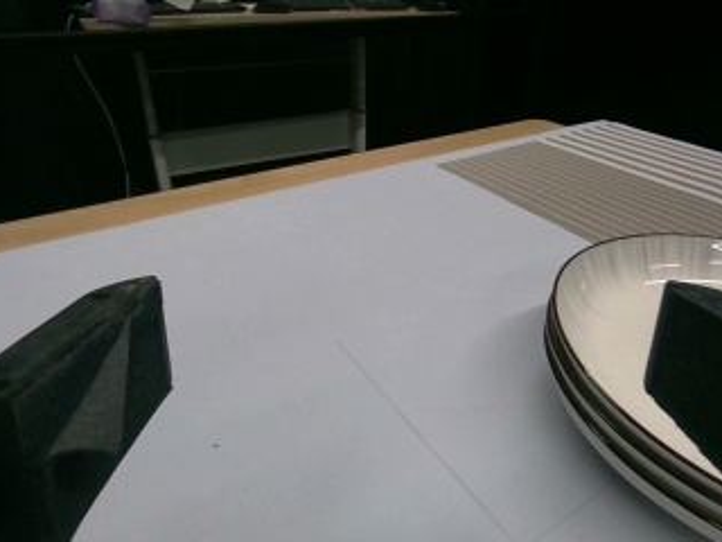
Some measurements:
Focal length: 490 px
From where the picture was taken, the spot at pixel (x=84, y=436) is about 6.4 cm away.
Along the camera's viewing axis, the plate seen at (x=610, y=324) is 26.0 cm out.
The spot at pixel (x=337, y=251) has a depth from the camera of 35.7 cm.
